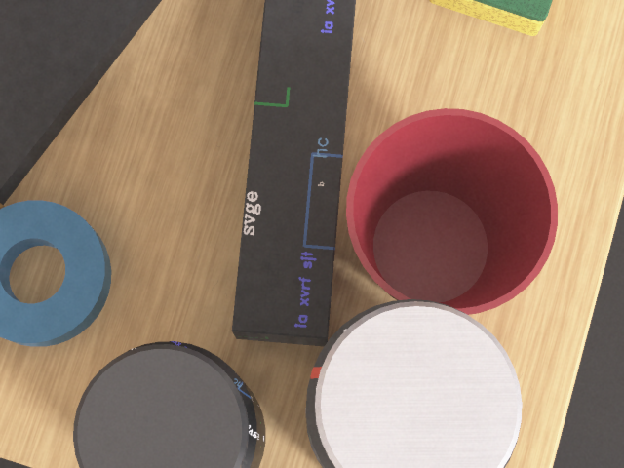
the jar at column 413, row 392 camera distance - 404mm
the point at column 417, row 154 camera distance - 526mm
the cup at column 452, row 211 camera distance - 570mm
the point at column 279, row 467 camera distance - 550mm
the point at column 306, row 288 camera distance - 527mm
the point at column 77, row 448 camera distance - 429mm
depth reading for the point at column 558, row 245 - 571mm
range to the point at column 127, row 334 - 562mm
